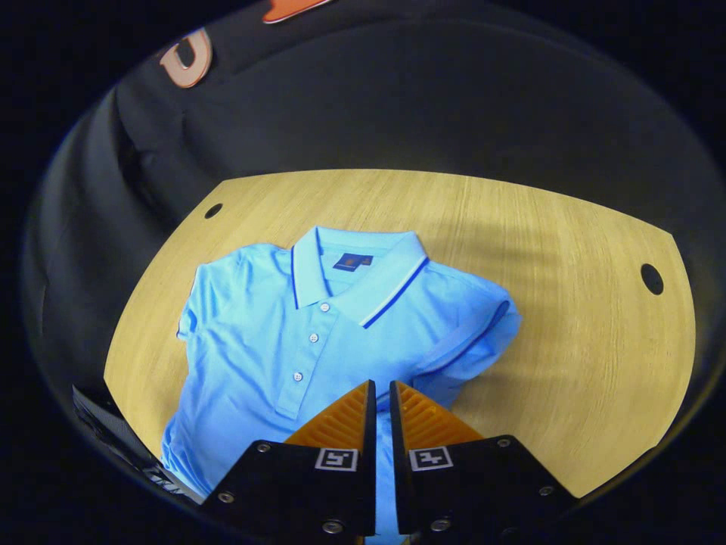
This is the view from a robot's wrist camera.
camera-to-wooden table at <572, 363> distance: 14.2 cm
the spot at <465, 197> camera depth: 30.0 cm
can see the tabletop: Yep
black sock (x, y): No black sock in this image
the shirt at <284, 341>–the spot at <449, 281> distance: 17.9 cm
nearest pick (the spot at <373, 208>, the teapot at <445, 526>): No teapot in view
